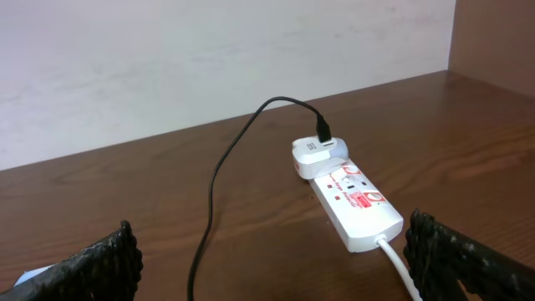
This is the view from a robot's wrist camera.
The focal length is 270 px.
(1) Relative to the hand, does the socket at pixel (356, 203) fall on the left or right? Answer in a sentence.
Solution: With the gripper as reference, the socket at pixel (356, 203) sits to the right.
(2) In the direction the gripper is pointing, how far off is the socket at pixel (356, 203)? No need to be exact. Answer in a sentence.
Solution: Along the tool axis, the socket at pixel (356, 203) sits beyond the tool tip by 179 mm.
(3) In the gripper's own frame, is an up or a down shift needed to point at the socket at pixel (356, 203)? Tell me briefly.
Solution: Move the gripper down.
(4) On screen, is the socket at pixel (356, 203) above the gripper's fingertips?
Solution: Yes.
